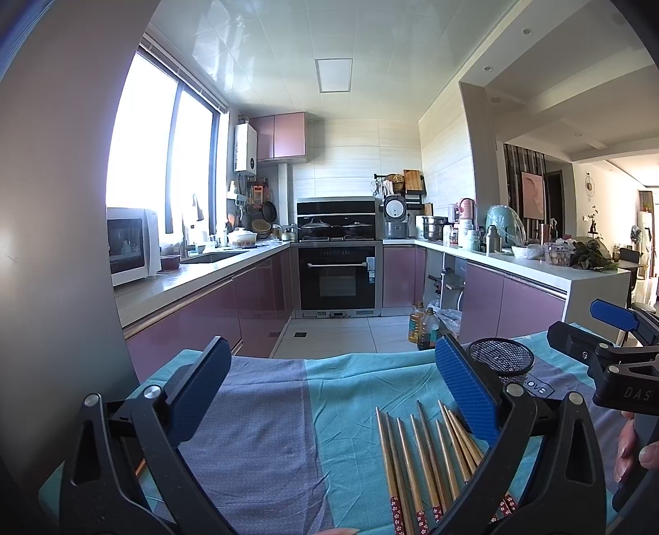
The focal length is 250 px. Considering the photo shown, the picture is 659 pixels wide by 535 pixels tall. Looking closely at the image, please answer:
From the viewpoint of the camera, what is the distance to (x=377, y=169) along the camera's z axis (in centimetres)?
274.5

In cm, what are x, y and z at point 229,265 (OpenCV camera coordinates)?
(-44.6, -0.1, 104.4)

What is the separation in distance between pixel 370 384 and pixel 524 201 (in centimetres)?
367.5

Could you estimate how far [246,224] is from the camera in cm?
253.7

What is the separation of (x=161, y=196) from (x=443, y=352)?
70.91 inches

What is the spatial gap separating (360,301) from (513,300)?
1.691 meters

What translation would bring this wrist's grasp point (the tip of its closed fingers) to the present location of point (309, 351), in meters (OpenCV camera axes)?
(-0.171, 0.612, 1.714)

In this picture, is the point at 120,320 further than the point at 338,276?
No

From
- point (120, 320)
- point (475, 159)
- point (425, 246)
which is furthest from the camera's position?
point (425, 246)

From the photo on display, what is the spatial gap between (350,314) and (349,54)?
2327mm

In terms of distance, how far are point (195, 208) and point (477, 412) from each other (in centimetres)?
150.7

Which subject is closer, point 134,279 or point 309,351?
point 134,279

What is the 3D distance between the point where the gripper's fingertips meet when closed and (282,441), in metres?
0.197

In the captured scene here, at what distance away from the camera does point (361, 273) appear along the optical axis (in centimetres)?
241.6

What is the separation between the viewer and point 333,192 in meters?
2.794

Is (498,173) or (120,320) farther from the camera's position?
(498,173)

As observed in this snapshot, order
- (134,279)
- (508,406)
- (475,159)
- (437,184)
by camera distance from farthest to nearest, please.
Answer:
(437,184) → (475,159) → (134,279) → (508,406)

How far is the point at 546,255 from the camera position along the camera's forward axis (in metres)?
0.823

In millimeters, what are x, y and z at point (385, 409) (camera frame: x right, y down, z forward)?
(69, 184, 284)

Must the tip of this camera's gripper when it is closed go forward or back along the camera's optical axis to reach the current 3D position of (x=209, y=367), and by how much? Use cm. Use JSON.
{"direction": "back", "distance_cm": 4.4}

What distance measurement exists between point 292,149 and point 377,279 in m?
1.624

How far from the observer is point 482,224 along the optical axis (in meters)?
1.655

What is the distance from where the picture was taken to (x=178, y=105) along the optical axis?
1330mm

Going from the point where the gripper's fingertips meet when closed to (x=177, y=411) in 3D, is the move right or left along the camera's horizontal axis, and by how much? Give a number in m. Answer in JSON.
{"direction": "left", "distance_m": 0.049}

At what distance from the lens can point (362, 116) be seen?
8.454ft

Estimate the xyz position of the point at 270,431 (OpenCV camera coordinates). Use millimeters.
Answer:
(-71, 193, 243)

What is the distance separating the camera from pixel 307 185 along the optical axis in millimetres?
2791
